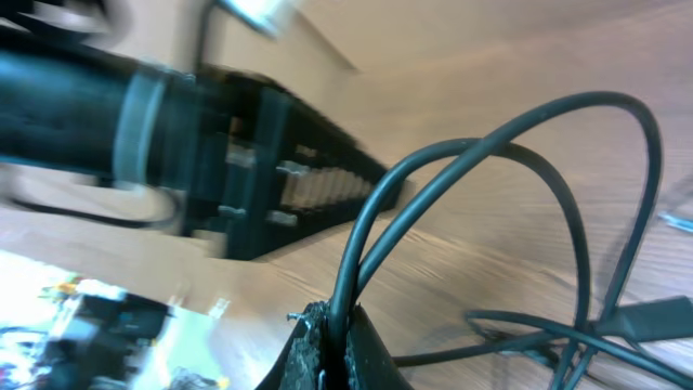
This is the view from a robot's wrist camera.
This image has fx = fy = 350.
- the spot at (195, 211)–the spot at (552, 284) distance (inches): 15.2
- lens-to-spot at (127, 241) distance (inches): 29.8
- the spot at (87, 209) z distance from camera (inches): 27.8
- the spot at (195, 211) depth (from camera) (inches): 5.5
- camera distance difference the spot at (376, 125) vs the spot at (626, 269) (inches): 17.3
